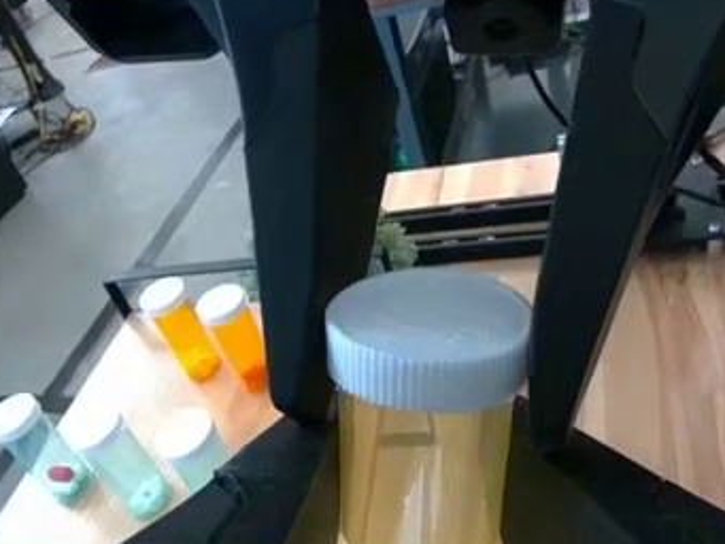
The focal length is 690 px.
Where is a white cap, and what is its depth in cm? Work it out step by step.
Position in the image: (428, 324)
Opposite edges: (328, 340), (528, 340)
Apparent size = 528 − 328 = 200 px
Actual size ≈ 2.5 cm
Distance = focal length × actual size / apparent size = 690 × 2.5 / 200 = 8.6 cm
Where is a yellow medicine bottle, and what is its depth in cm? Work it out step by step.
Position in the image: (162, 300)
Opposite edges: (155, 281), (203, 378)
Apparent size = √((203 − 155)² + (378 − 281)²) = 108 px
Actual size ≈ 6.4 cm
Distance = focal length × actual size / apparent size = 690 × 6.4 / 108 = 40.9 cm
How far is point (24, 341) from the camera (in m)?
2.362
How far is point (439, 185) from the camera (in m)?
0.775
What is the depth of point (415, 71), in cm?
177.8
